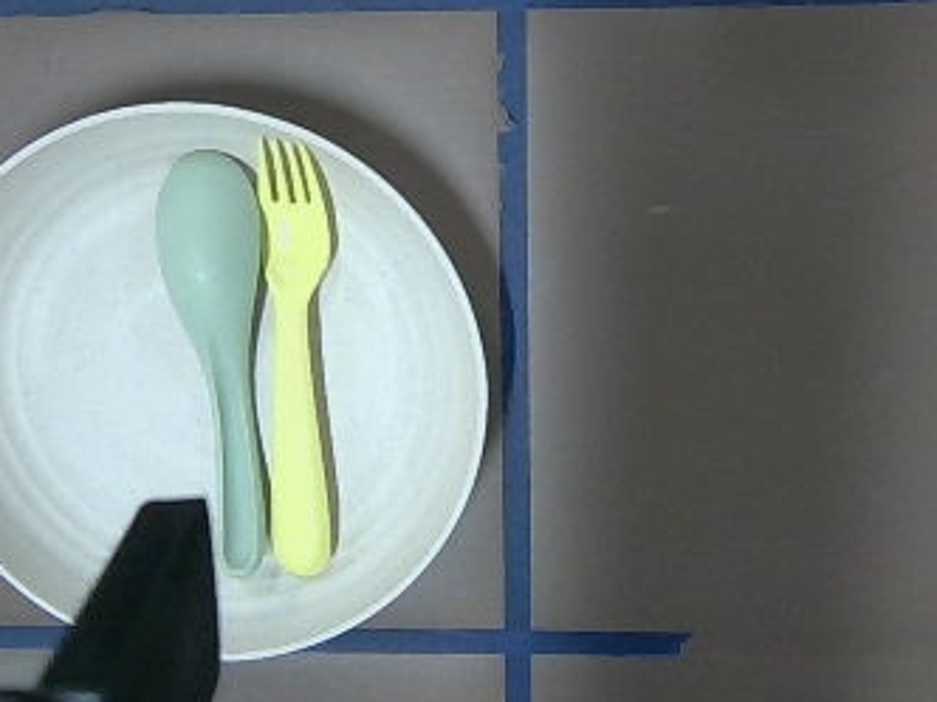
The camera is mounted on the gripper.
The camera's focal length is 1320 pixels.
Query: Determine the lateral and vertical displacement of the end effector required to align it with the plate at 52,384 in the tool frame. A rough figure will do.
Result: Move 18 cm left and 9 cm down.
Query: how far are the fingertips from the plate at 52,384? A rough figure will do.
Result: 36 cm from the fingertips.
